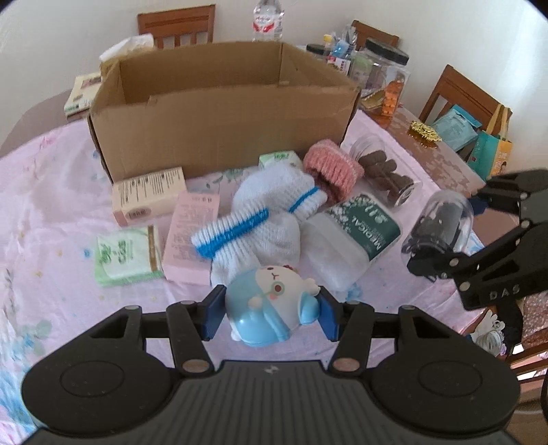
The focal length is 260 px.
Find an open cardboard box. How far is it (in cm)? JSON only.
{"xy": [219, 106], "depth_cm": 21.3}
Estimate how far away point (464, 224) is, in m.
0.17
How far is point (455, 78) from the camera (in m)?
0.72
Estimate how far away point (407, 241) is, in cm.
18.8
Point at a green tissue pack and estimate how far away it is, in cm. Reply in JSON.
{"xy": [127, 256], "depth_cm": 18.8}
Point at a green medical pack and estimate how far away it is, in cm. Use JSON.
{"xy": [356, 232], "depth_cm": 20.1}
